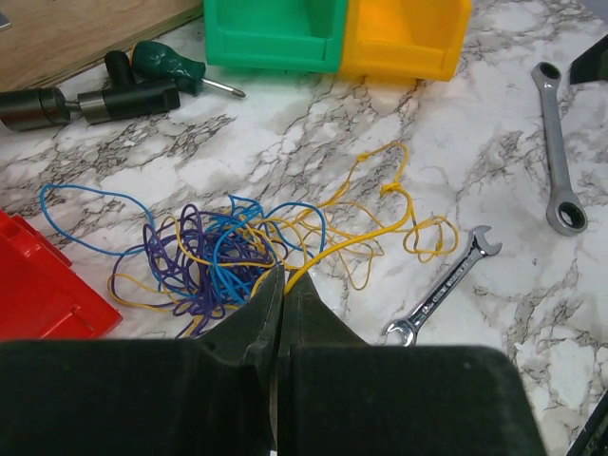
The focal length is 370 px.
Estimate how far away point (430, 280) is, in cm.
30.8
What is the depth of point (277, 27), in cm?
38.7
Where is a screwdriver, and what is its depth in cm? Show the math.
Position in the image: (155, 61)
Endpoints: (132, 53), (243, 92)
Span in the image = √((243 - 132)² + (92 - 53)²) = 118 px
True span ≈ 9.5 cm
Depth = focal length × true span / span in the image = 370 × 9.5 / 118 = 29.8 cm
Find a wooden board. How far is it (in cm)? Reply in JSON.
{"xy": [55, 38], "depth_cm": 31.6}
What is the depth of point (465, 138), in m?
0.38
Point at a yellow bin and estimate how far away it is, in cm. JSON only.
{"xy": [410, 52], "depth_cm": 35.3}
